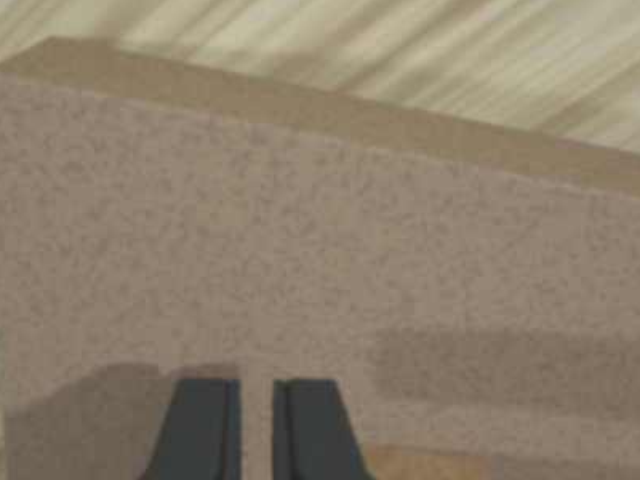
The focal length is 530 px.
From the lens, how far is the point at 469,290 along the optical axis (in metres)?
0.101

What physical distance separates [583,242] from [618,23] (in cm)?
4.6

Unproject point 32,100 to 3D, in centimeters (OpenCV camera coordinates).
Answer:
(-4.3, -2.1, 7.5)

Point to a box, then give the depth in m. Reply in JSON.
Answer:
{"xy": [367, 282], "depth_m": 0.098}

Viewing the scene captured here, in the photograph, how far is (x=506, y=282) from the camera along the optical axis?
0.101 metres

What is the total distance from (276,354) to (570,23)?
0.086 m

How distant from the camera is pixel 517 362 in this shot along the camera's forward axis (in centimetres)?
11.1

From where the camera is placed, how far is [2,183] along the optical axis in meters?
0.080

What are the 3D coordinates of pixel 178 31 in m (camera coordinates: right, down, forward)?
(-0.028, -0.041, 0.101)

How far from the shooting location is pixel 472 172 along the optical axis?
8.9cm

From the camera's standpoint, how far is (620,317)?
10.8cm

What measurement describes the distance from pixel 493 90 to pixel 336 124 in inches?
1.66

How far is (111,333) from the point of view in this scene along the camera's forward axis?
0.321 ft

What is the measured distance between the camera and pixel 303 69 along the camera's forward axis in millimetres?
108
